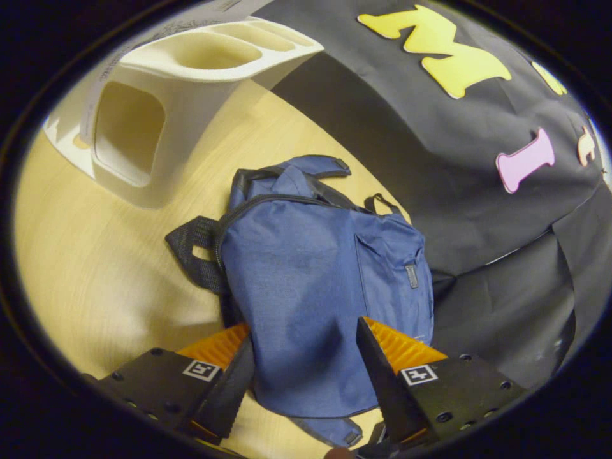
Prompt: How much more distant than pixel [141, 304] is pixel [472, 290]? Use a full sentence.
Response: Pixel [472, 290] is farther from the camera than pixel [141, 304] by 0.518 m.

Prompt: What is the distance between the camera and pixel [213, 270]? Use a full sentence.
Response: Along the camera's viewing axis, pixel [213, 270] is 0.161 m out.

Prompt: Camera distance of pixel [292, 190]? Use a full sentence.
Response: From where the picture was taken, pixel [292, 190] is about 0.226 m away.

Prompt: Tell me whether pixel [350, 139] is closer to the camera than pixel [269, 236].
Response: no

